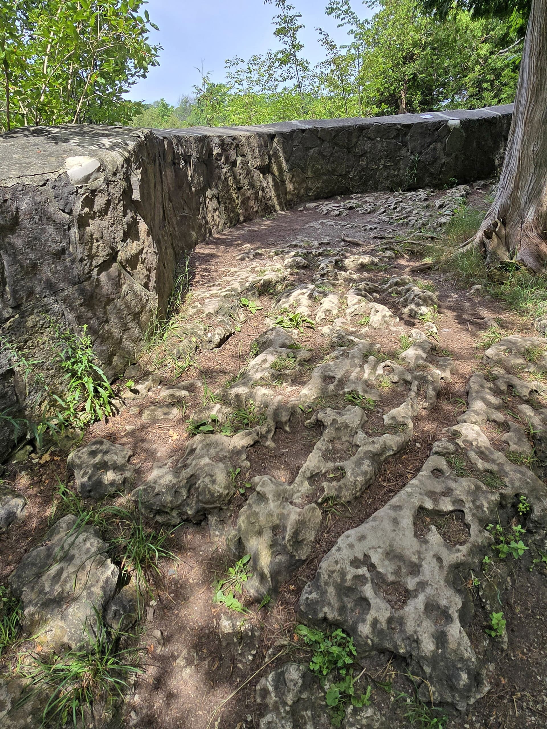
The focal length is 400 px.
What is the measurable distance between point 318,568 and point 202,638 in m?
0.66

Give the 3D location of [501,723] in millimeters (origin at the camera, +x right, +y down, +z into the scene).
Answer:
(907, 1428, 1571)

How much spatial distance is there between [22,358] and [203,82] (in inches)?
556

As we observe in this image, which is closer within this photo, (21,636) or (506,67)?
(21,636)

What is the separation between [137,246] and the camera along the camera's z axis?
3371 millimetres

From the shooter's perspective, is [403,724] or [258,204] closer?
[403,724]

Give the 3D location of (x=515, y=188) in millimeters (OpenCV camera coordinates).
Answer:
(2624, -1916, 4289)

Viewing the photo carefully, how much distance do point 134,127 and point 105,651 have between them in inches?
179

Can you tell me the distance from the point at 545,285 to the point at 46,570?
15.5 feet

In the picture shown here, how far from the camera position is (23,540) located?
7.32 feet

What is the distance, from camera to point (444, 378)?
121 inches

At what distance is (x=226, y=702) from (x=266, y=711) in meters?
0.19

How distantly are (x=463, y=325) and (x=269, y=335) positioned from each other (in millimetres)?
1868

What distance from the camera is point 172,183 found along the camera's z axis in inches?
201

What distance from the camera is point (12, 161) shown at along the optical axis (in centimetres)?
259

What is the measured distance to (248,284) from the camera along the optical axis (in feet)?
15.2

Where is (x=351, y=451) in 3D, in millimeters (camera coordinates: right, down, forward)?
(487, 543, 2459)

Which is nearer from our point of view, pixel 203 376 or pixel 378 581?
pixel 378 581

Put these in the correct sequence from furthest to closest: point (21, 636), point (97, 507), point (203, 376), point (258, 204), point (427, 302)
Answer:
point (258, 204)
point (427, 302)
point (203, 376)
point (97, 507)
point (21, 636)

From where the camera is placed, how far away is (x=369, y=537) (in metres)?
1.98

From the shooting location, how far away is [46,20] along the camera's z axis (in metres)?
3.38

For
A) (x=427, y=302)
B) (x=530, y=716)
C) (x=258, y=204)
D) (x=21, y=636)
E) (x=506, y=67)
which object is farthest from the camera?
(x=506, y=67)

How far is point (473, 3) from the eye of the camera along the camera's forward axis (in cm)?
563
